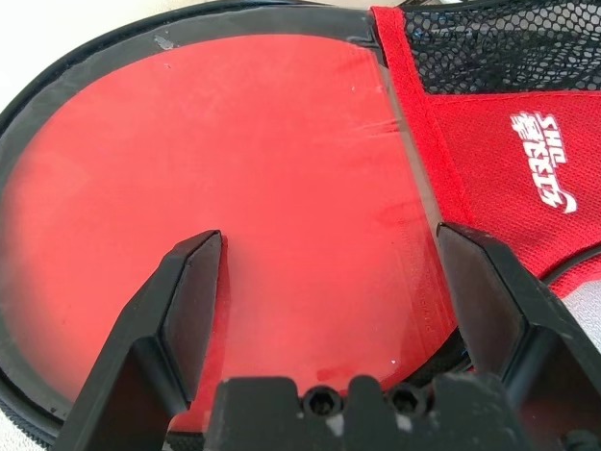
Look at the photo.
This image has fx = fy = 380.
sensor-to-white logo seen at x=544, y=163 distance ... 13.8 cm
the case seen at x=519, y=167 depth value ... 13.7 cm
distance from camera to pixel x=356, y=203 ... 13.9 cm
lens-to-pixel x=304, y=219 distance ... 13.8 cm
real distance the white logo seen at x=544, y=163 to the case seen at x=519, y=167 ... 1.0 cm
depth reading for pixel x=401, y=264 ... 12.9 cm
sensor-to-pixel x=265, y=84 distance ... 16.3 cm
